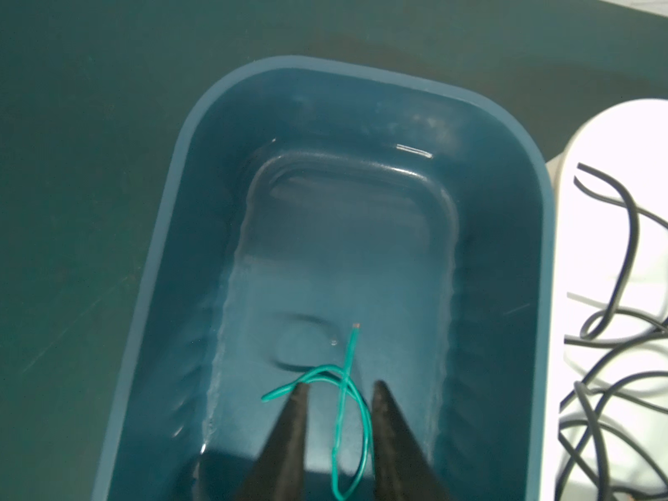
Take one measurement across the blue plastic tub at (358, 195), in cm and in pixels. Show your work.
Physical span ≈ 16.6 cm
Edge pixels: (143, 276), (549, 296)
Span in pixels = √((549 - 143)² + (296 - 276)²) = 406 px
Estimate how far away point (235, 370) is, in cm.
16.6
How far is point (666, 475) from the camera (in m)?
0.167
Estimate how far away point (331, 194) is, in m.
0.181
